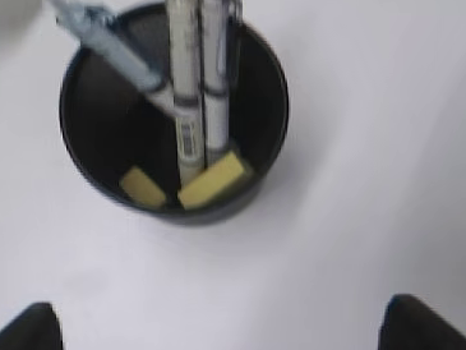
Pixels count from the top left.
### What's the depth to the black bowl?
About 26 centimetres

